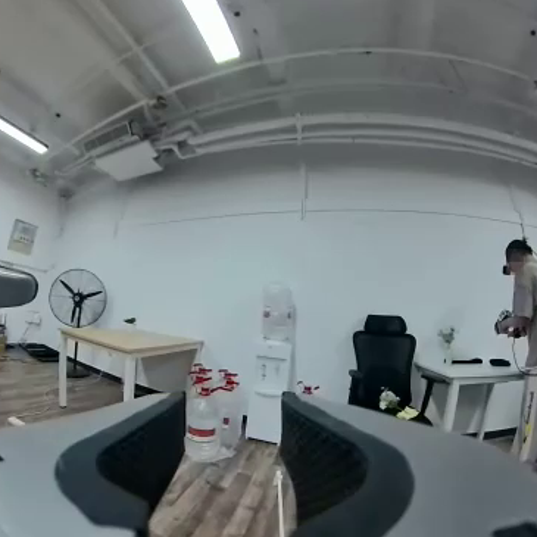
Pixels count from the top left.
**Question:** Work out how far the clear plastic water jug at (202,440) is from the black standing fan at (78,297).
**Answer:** I'd say 234.4 centimeters.

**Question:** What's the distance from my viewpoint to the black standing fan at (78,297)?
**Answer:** About 250.7 centimeters.

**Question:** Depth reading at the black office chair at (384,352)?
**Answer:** That's 153.3 centimeters.

